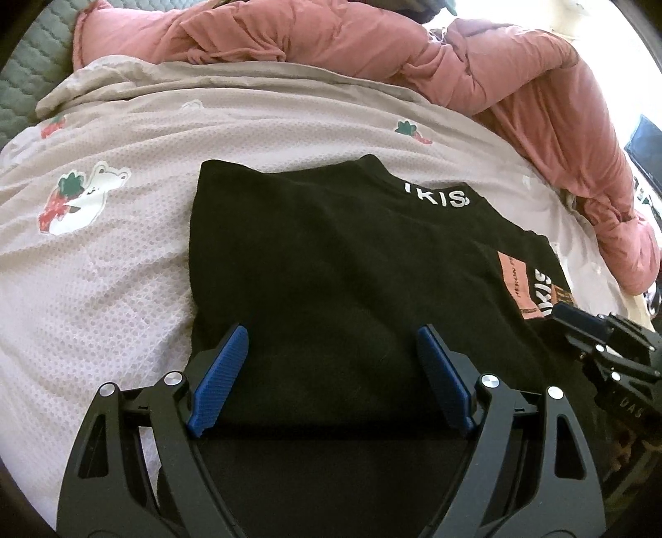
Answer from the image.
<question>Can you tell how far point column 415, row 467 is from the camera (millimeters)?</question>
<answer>83 millimeters</answer>
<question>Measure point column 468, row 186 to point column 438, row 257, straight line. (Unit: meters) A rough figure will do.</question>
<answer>0.16 meters</answer>
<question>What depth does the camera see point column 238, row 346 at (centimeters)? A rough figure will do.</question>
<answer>10 centimeters</answer>
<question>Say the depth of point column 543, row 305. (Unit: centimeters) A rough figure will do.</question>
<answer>17 centimeters</answer>
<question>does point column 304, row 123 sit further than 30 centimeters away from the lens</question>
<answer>Nope</answer>
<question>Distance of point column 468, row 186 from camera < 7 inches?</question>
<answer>Nope</answer>
